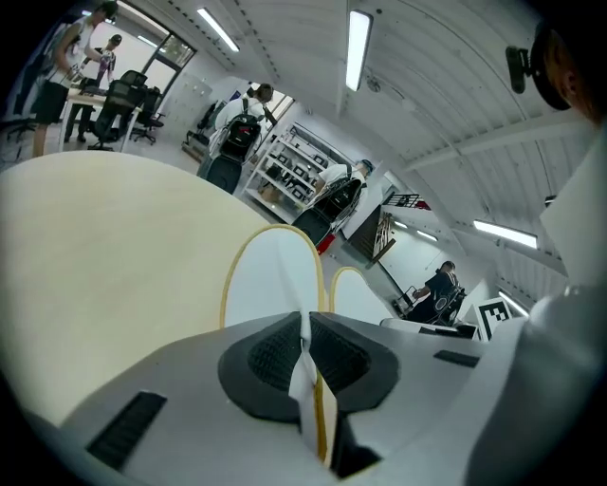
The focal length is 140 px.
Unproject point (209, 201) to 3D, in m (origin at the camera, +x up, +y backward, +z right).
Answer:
(0.145, -0.440, -0.337)

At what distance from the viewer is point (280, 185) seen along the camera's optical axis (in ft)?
9.664

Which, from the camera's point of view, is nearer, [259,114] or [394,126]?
[259,114]

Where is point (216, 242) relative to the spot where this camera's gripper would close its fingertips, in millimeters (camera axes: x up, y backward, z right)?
(55, -221, -232)

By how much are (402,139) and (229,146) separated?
10.037ft

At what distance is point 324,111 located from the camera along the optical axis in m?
2.734

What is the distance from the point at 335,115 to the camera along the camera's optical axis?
2711 millimetres

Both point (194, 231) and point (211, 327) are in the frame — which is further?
point (194, 231)

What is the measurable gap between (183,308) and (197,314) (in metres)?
0.024

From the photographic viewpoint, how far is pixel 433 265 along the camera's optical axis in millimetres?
3991

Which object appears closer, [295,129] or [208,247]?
[208,247]

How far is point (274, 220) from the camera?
306.4 cm

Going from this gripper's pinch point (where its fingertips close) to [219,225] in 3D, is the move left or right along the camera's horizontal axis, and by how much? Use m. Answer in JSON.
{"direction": "left", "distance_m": 0.263}

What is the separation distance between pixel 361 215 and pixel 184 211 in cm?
518.1

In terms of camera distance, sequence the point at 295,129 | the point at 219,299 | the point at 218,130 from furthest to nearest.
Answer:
1. the point at 295,129
2. the point at 218,130
3. the point at 219,299

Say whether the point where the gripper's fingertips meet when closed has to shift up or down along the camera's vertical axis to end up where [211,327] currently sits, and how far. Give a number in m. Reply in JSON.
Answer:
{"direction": "down", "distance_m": 0.078}

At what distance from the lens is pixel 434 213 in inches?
115.11

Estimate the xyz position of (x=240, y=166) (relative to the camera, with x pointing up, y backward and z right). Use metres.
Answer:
(0.755, -1.252, -0.640)

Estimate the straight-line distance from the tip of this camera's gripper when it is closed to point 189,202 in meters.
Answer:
0.477

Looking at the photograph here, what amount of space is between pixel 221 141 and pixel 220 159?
0.165m

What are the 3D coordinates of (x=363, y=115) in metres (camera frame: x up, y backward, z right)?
(2.686, -2.308, 1.224)

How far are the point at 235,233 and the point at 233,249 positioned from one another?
7.4 cm

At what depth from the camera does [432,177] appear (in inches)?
94.95

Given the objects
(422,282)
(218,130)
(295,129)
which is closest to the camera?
(218,130)

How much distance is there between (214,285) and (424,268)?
6.050 m

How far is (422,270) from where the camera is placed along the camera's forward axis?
4.296m

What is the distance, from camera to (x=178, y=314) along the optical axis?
0.158 m
